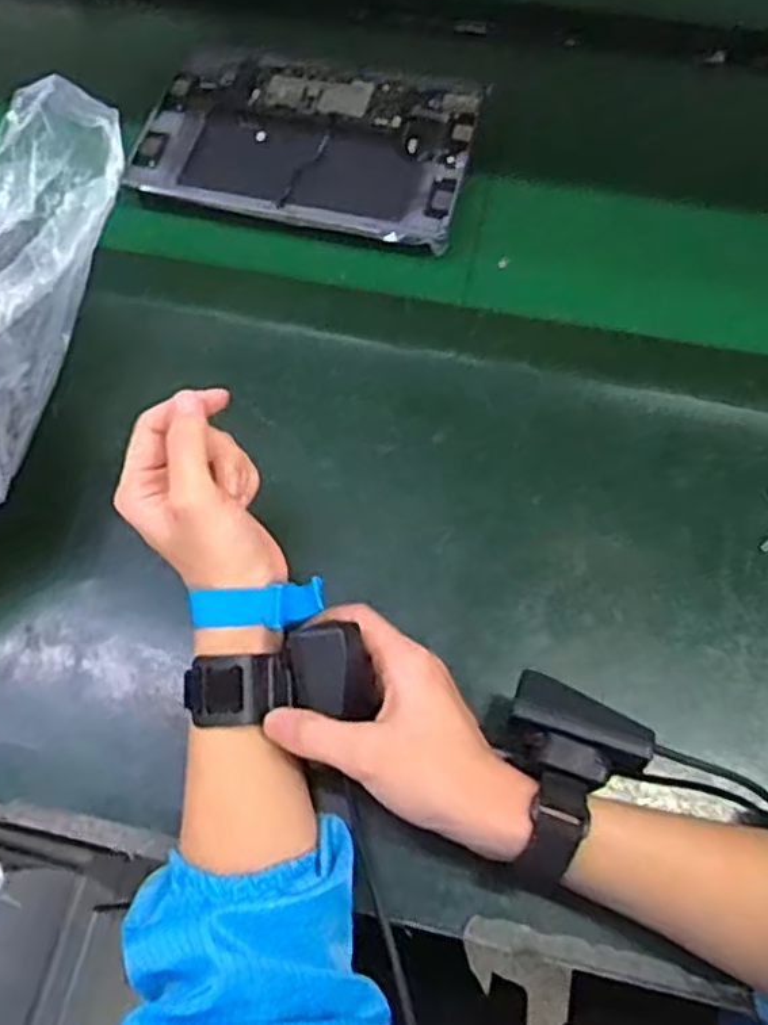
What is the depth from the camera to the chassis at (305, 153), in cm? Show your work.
Edge pixels: (149, 114), (466, 176)
Actual size across the line of sight ≈ 25.4 cm
Apparent size = √((466 − 149)² + (176 − 114)²) = 323 px
Focal length ≈ 820 px
Depth = focal length × actual size ÷ apparent size = 820 × 25.4 ÷ 323 = 64.5 cm
